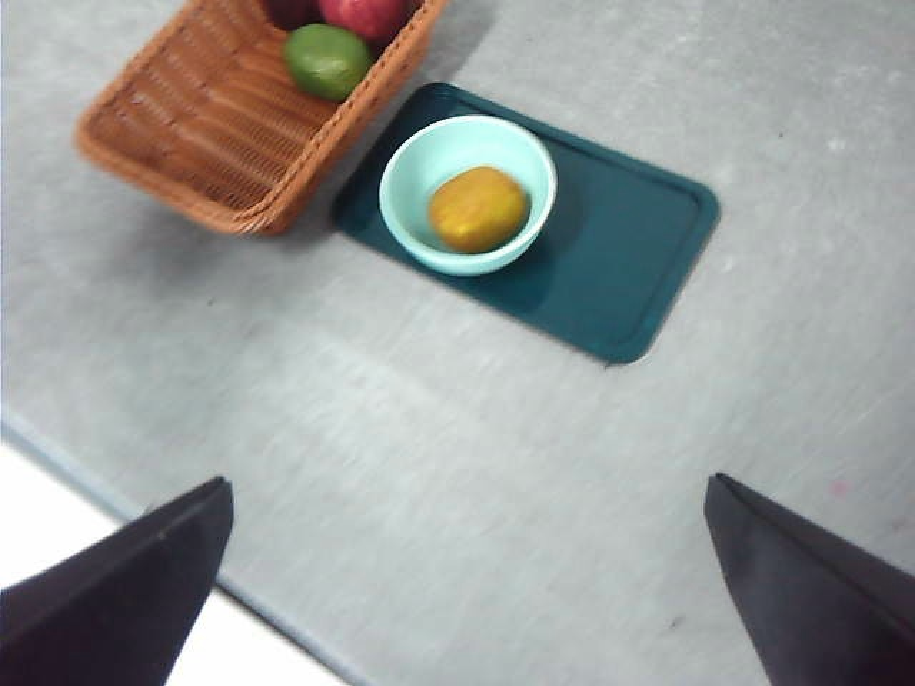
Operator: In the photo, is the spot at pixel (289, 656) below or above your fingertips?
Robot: below
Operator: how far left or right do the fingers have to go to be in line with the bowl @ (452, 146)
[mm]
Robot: left 12mm
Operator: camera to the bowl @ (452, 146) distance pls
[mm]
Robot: approximately 477mm
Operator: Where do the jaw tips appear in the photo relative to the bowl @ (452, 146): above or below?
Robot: below
